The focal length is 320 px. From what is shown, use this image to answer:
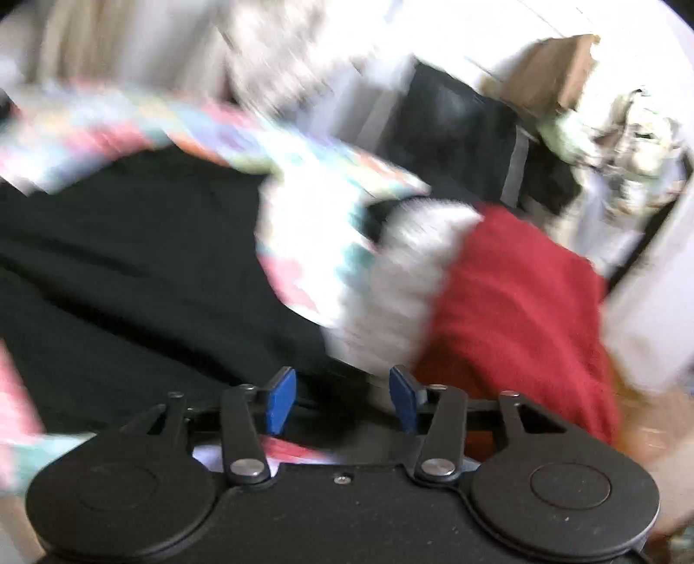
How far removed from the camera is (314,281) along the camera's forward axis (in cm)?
31.5

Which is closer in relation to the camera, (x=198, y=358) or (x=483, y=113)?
(x=198, y=358)

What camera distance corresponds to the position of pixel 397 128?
0.992 m

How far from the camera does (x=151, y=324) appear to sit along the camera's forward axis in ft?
0.682

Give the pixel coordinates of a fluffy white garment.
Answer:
(404, 282)

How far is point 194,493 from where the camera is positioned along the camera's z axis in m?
0.045

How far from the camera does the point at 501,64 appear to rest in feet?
3.186

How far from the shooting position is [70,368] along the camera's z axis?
0.156m

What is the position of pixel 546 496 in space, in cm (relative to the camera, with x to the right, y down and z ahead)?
(3.8, 3.6, 4.1)

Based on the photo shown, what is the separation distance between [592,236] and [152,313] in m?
1.433

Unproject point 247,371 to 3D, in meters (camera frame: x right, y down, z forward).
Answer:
(-0.064, 0.051, 0.214)

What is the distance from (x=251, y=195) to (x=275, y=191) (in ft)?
0.130

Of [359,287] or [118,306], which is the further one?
[359,287]

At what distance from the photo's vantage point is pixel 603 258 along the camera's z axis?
1.057 meters

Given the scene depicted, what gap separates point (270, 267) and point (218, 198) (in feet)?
0.421

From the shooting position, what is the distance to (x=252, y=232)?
333mm

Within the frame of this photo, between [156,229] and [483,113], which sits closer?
[156,229]

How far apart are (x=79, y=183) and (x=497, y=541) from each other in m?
0.454
